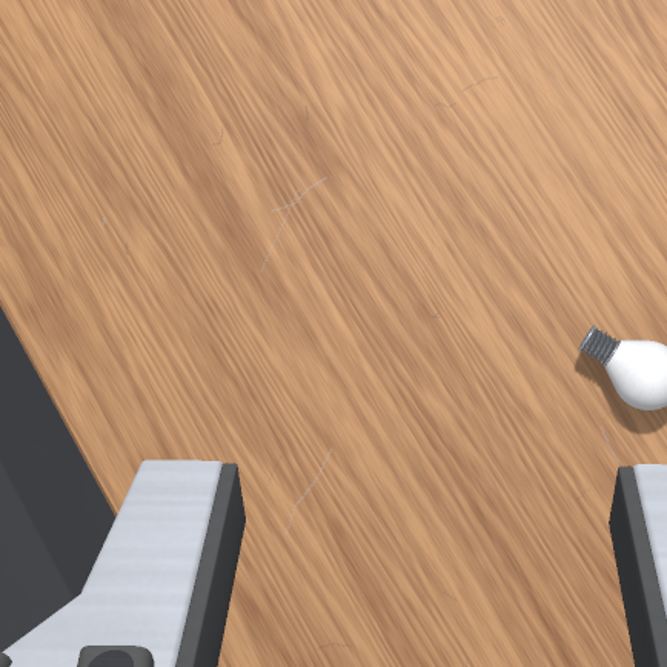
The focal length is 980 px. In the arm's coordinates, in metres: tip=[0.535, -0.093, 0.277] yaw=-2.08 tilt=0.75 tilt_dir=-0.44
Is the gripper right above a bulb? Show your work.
Bulb: at (638, 369)
Spot straight below the gripper: (465, 416)
Offset right in the image: about 0.065 m
Offset up in the image: about 0.019 m
Image right, in the arm's axes = (cos(yaw), sin(yaw)) = (cos(-2.08), sin(-2.08)) = (-0.487, -0.873)
Image up, in the arm's axes = (-sin(yaw), cos(yaw)) = (0.873, -0.487)
Move = offset right * image right + offset up * image up = 0.065 * (-0.487, -0.873) + 0.019 * (0.873, -0.487) = (-0.015, -0.066) m
Goal = tip + move = (0.535, -0.093) + (-0.015, -0.066) = (0.520, -0.159) m
Distance to move = sqrt((-0.015)^2 + (-0.066)^2) = 0.068 m
Lined up (within 0.02 m)? 0.068 >= 0.02, so no
